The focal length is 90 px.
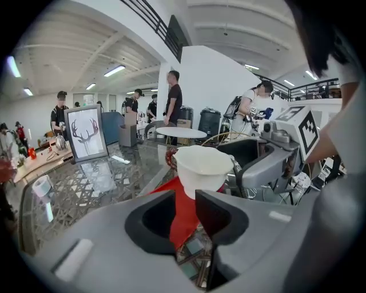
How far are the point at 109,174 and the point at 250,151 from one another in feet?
1.247

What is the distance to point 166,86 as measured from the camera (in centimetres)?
215.9

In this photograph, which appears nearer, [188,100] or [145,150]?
[145,150]

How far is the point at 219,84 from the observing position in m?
2.302

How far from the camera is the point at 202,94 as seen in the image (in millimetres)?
2550

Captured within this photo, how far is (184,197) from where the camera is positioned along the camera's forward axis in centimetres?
17.0

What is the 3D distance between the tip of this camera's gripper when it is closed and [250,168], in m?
0.079

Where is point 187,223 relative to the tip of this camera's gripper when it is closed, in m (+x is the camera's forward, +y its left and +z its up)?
(0.010, 0.002, -0.077)

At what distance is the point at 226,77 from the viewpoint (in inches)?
85.16

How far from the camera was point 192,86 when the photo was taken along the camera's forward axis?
2.565 meters

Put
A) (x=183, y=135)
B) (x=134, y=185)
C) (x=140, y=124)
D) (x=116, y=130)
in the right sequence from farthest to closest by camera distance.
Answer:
(x=140, y=124) → (x=116, y=130) → (x=183, y=135) → (x=134, y=185)

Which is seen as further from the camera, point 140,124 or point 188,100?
point 188,100

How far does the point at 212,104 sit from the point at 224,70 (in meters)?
1.268

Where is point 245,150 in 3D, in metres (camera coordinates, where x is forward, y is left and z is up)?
(0.177, -0.142, -0.009)

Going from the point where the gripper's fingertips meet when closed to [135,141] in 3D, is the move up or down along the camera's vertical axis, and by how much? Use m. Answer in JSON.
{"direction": "up", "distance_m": 0.084}

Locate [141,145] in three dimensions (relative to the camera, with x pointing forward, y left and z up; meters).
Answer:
(0.414, 0.216, 0.007)

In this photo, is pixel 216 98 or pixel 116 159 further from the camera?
pixel 216 98

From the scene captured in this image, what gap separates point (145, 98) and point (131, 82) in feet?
4.150

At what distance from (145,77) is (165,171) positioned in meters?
4.742

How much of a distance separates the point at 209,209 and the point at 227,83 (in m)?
3.295

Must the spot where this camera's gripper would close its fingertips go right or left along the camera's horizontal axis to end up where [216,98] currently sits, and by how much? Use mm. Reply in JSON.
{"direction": "right", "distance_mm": 1034}

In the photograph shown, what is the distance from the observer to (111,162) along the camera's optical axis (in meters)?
0.253

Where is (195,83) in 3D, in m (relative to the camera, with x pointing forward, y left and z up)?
(2.494, -0.396, 2.137)

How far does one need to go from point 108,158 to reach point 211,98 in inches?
118.02

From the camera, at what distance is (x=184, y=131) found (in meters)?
0.850

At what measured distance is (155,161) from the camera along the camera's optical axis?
0.299m

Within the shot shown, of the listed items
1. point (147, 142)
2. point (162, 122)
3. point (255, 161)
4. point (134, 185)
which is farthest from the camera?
point (162, 122)
